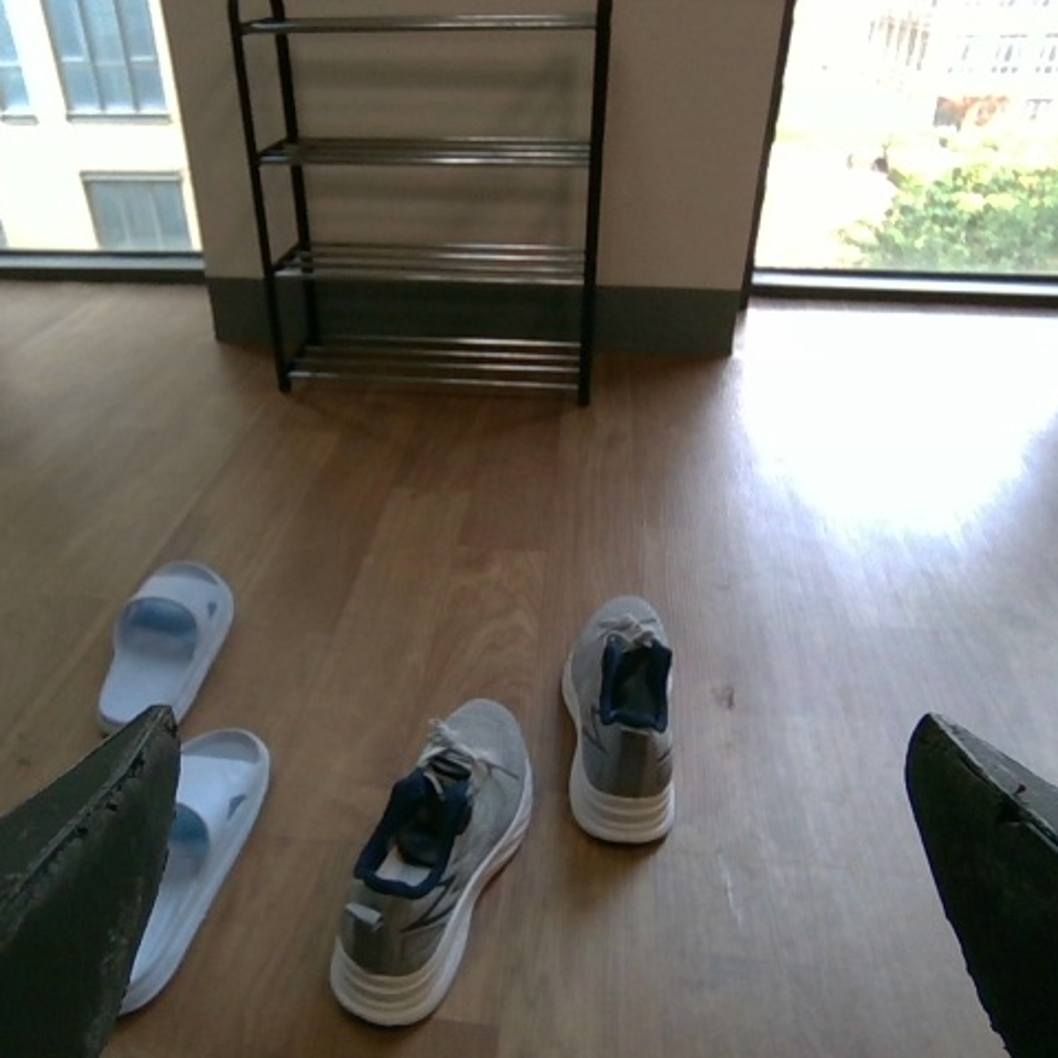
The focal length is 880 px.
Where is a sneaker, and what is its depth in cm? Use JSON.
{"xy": [455, 821], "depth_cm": 55.7}
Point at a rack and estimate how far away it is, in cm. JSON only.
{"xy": [303, 276], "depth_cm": 148.3}
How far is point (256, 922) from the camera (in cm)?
65.2
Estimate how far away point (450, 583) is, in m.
0.981
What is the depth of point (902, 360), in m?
1.521
